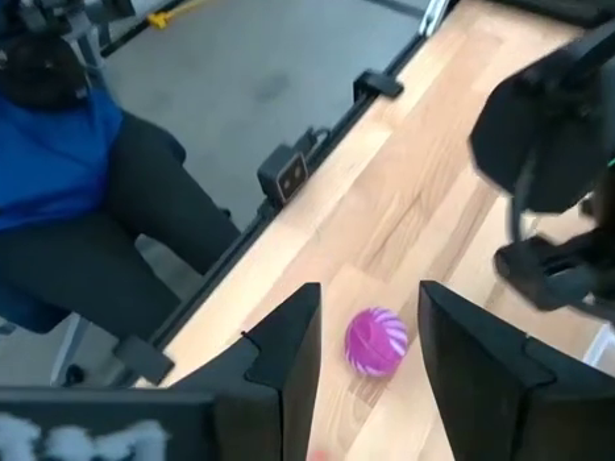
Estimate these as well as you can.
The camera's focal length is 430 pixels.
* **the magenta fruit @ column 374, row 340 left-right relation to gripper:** right
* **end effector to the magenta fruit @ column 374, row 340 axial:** 18.7 cm
